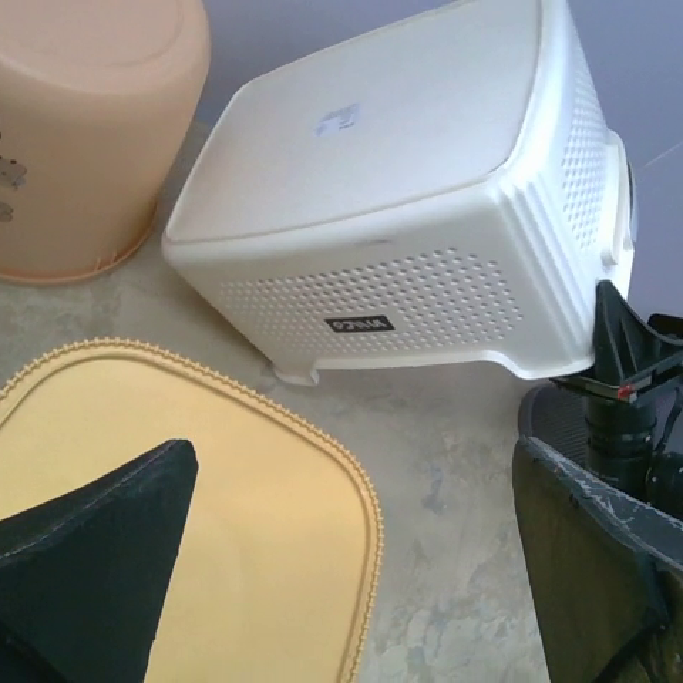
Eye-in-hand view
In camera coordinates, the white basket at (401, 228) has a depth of 40 cm.
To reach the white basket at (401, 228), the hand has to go right.
